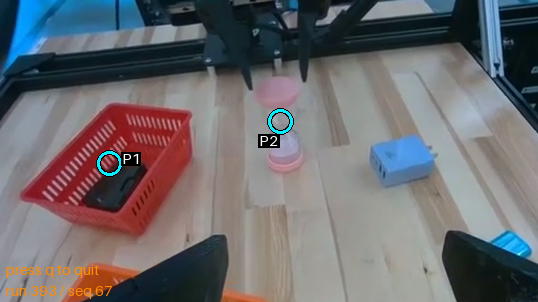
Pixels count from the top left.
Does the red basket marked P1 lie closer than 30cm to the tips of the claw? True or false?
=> False
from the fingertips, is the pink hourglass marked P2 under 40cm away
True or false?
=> True
